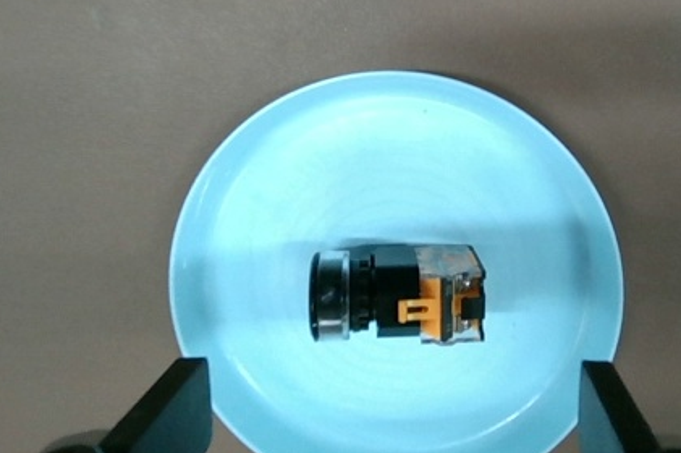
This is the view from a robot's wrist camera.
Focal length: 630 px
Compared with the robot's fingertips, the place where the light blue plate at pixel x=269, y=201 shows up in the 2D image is higher.
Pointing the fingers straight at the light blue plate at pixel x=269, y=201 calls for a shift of 59 mm left and 35 mm up.
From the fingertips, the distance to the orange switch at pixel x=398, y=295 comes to 71 mm.
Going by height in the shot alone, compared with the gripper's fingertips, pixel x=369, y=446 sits lower.
